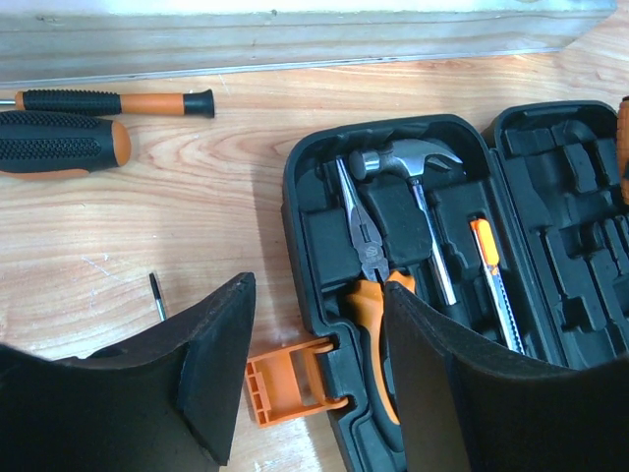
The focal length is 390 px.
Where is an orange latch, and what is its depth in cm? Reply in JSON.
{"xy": [278, 400], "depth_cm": 20.2}
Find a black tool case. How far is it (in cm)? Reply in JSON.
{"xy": [538, 176], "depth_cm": 29.0}
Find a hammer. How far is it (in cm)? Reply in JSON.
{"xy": [405, 157], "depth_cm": 23.7}
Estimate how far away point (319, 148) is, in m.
0.217
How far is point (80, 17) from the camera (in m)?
0.163
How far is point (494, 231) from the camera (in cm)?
24.6
